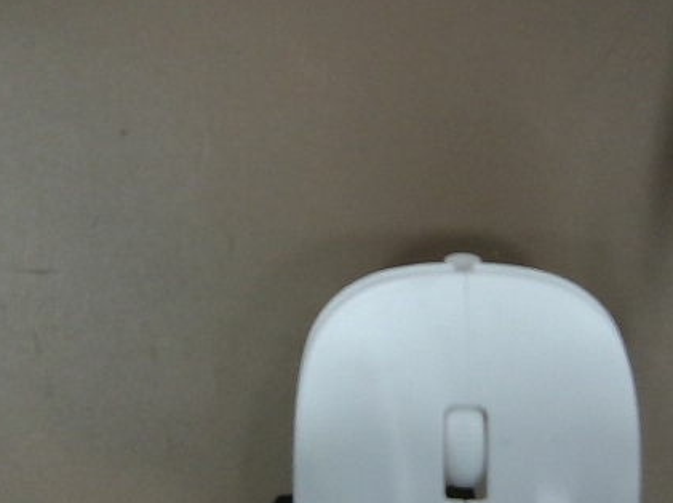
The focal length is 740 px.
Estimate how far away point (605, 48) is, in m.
0.119
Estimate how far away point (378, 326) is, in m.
0.119
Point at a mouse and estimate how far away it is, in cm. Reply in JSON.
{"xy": [465, 419], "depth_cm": 12.0}
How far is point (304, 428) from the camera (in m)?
0.122
